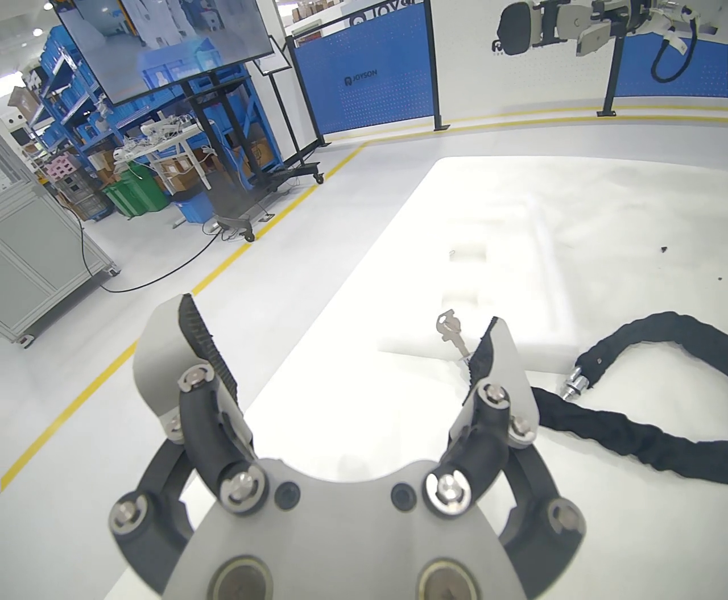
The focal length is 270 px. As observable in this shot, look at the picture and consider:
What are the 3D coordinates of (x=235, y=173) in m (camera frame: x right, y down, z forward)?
(-0.941, -1.098, 2.234)

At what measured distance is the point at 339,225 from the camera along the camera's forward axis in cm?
185.2

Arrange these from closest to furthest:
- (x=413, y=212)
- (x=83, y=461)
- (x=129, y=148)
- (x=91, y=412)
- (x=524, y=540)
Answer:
(x=524, y=540)
(x=413, y=212)
(x=83, y=461)
(x=91, y=412)
(x=129, y=148)

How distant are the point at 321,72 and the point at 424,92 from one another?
119.9cm

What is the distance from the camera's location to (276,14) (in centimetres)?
261.5

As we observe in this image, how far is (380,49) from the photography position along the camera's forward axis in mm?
2512

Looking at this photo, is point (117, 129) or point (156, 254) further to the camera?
point (117, 129)

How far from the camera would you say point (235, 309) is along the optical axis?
147.7cm

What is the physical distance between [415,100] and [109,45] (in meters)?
2.540

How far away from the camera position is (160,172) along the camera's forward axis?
8.702ft

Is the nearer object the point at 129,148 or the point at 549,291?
the point at 549,291

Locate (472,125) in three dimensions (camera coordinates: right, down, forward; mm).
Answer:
(1253, -1815, 2662)

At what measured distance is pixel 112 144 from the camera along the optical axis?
350.4 centimetres

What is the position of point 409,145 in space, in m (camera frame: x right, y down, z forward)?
(0.621, -1.611, 2.697)

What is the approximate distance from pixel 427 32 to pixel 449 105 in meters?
0.643

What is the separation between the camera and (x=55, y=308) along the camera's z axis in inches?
84.60

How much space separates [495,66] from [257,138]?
2.368 meters

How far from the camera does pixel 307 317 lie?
128.6cm

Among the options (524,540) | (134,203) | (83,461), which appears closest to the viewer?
(524,540)

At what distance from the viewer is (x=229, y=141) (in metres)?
2.540

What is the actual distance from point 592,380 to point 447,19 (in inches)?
126.26

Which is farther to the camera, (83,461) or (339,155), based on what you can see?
(339,155)

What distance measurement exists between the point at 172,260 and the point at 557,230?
98.53 inches
